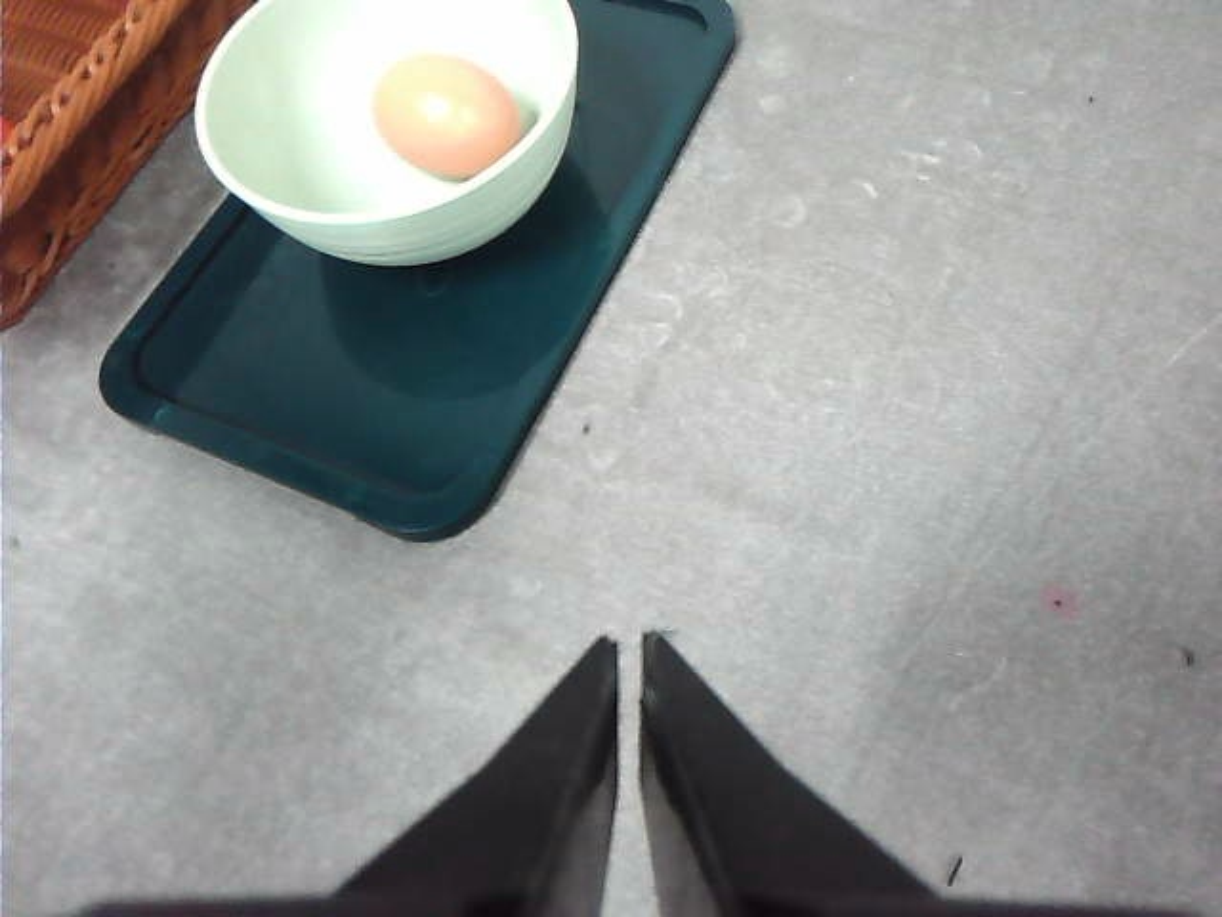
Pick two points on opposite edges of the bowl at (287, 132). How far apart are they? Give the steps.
Actual span ~ 12.3 cm
Opposite edges: (197, 132), (568, 132)
Span in pixels = 568 - 197 = 371 px
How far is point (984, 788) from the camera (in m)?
0.24
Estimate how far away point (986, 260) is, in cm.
31.4
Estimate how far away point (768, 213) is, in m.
0.33
